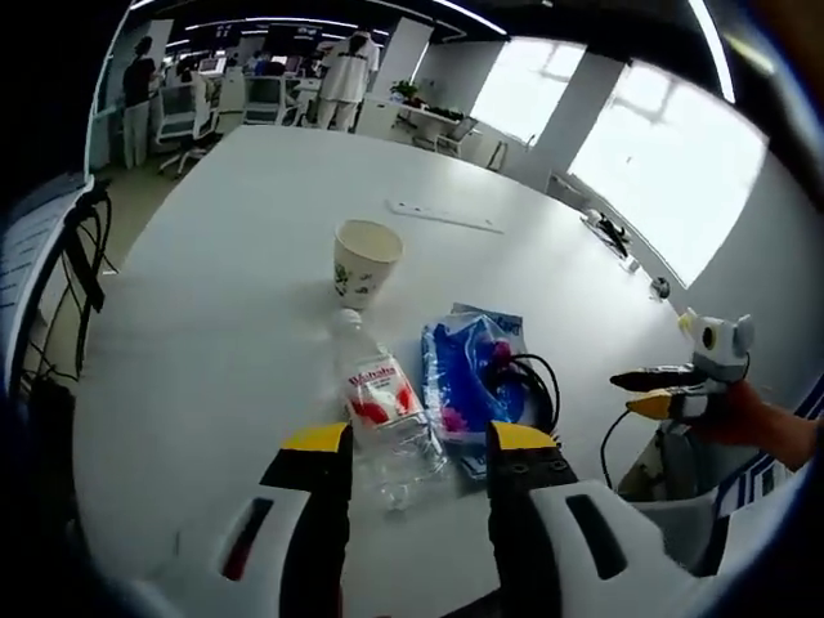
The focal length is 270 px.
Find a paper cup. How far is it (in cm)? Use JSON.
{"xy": [355, 269], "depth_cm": 25.4}
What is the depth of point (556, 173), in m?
2.48
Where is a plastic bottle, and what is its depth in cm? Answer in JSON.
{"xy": [402, 451], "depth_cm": 18.4}
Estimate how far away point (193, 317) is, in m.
0.21
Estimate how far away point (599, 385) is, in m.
0.37
